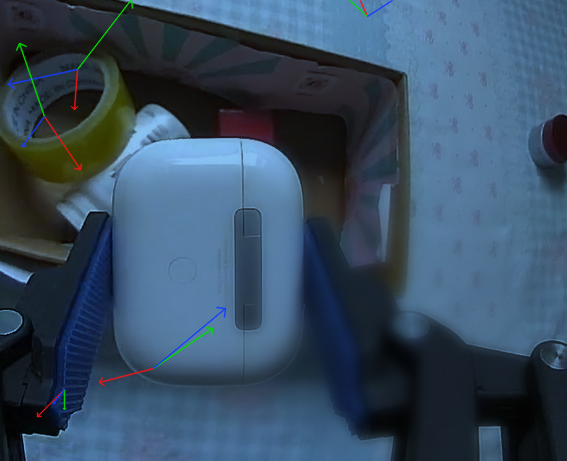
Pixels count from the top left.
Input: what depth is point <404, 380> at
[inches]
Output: 3.2
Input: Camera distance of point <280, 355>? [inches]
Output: 4.3
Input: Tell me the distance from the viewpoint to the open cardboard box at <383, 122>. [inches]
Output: 15.1
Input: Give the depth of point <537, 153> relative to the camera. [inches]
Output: 20.6
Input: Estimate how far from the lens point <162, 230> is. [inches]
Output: 4.2
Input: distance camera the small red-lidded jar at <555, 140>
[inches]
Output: 19.7
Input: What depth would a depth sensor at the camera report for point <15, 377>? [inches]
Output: 2.9
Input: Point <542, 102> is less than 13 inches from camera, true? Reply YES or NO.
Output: NO
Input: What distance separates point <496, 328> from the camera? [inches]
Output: 19.3
